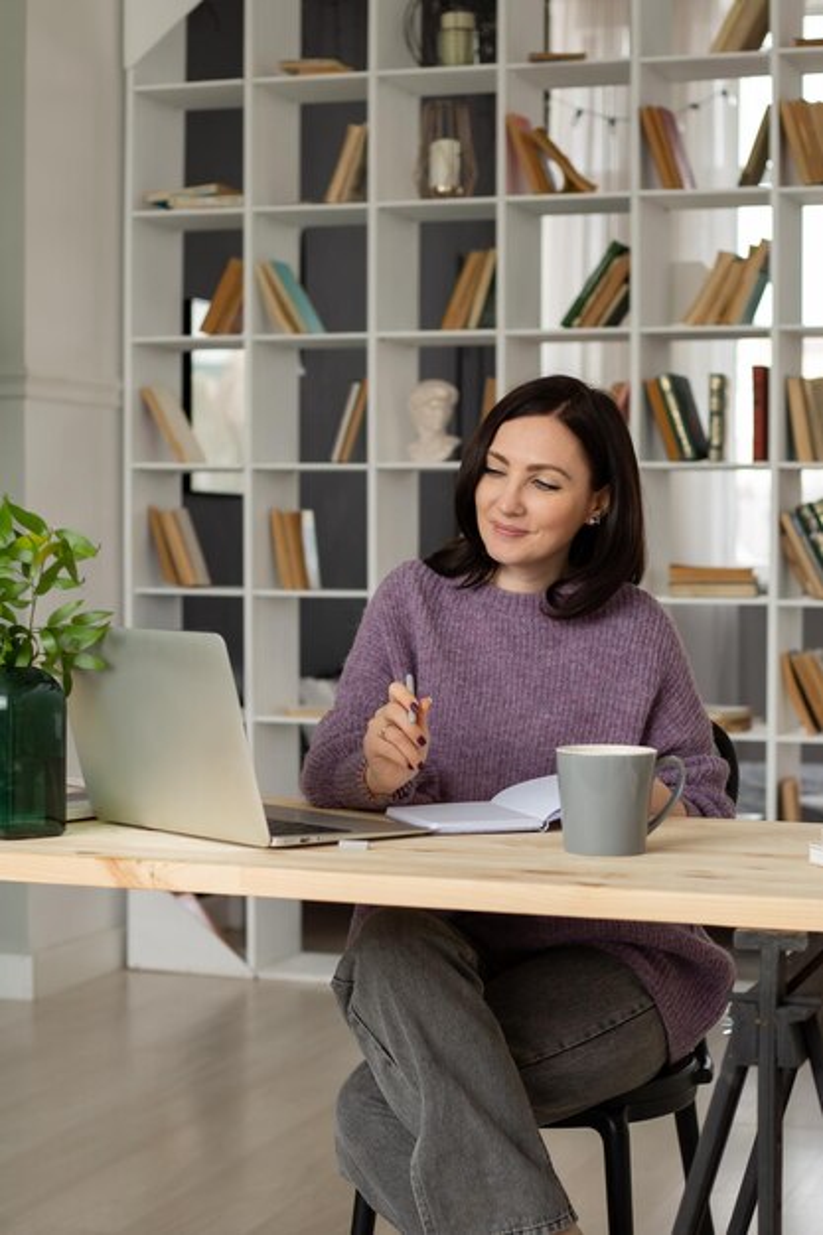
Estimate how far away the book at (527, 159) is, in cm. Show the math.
Edge pixels: (512, 113), (540, 195)
True span ~ 20.2 cm
Span in pixels = sqrt((540 - 512)**2 + (195 - 113)**2) = 87 px
Focal length ~ 2030 px
Depth = focal length * true span / span in pixels = 2030 * 20.2 / 87 = 471.3 cm
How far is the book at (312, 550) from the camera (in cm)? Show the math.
Edge pixels: (307, 508), (314, 590)
True span ~ 20.2 cm
Span in pixels = sqrt((314 - 307)**2 + (590 - 508)**2) = 82 px
Depth = focal length * true span / span in pixels = 2030 * 20.2 / 82 = 500.1 cm
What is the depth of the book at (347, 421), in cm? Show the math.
Edge pixels: (365, 379), (339, 464)
True span ~ 21.8 cm
Span in pixels = sqrt((365 - 339)**2 + (464 - 379)**2) = 89 px
Depth = focal length * true span / span in pixels = 2030 * 21.8 / 89 = 497.2 cm
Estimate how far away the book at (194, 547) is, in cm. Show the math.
Edge pixels: (178, 507), (206, 587)
True span ~ 21.3 cm
Span in pixels = sqrt((206 - 178)**2 + (587 - 507)**2) = 85 px
Depth = focal length * true span / span in pixels = 2030 * 21.3 / 85 = 508.7 cm
